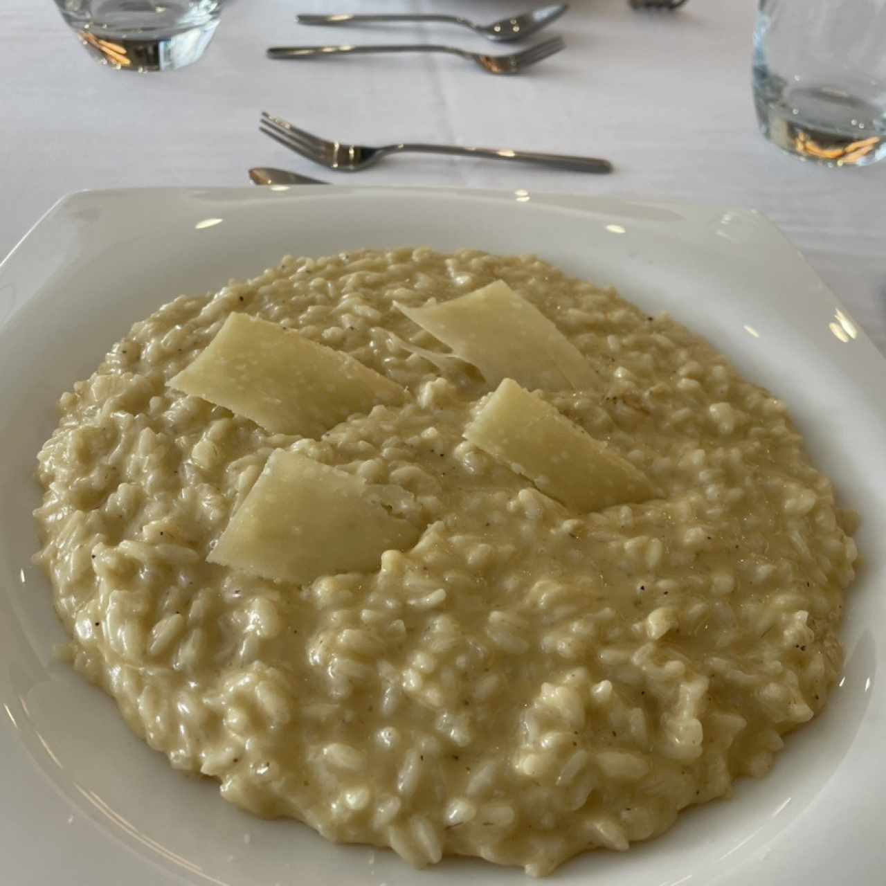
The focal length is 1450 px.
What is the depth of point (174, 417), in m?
0.574
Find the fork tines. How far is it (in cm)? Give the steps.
Location: (293, 138)
Edge pixels: (260, 120), (331, 158)
Size in pixels = sqrt((331 - 260)**2 + (158 - 120)**2) = 81 px
Physical size ~ 4.3 cm
Distance from the camera = focal length * physical size / size in pixels = 1450 * 4.3 / 81 = 77.0 cm
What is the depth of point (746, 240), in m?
0.674
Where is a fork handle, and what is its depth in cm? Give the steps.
Location: (509, 156)
Edge pixels: (381, 149), (611, 165)
Size in pixels = sqrt((611 - 381)**2 + (165 - 149)**2) = 231 px
Physical size ~ 12.3 cm
Distance from the camera = focal length * physical size / size in pixels = 1450 * 12.3 / 231 = 77.2 cm
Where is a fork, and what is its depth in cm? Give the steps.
Location: (373, 156)
Edge pixels: (259, 127), (610, 167)
Size in pixels = sqrt((610 - 259)**2 + (167 - 127)**2) = 353 px
Physical size ~ 18.6 cm
Distance from the camera = focal length * physical size / size in pixels = 1450 * 18.6 / 353 = 76.4 cm
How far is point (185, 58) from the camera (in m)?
0.822
